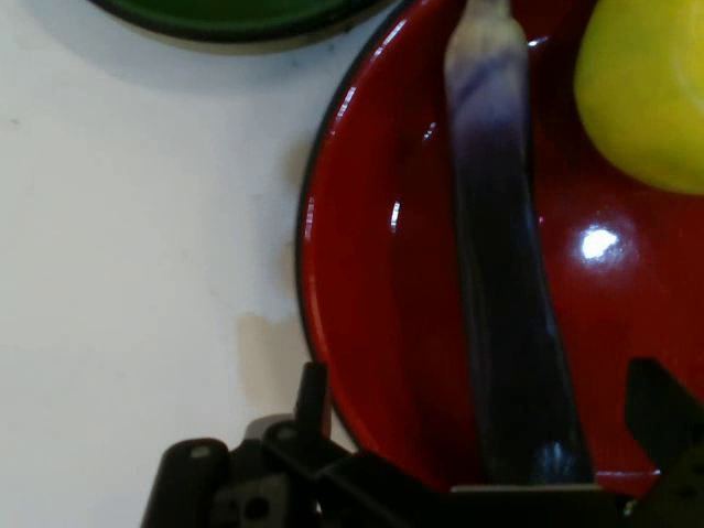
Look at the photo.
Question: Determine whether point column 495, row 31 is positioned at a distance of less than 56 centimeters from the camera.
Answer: yes

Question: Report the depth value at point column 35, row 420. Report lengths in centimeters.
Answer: 31 centimeters

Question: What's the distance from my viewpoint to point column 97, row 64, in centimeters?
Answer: 30 centimeters

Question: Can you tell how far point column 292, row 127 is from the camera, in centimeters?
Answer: 29 centimeters

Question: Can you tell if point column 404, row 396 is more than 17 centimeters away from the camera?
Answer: yes

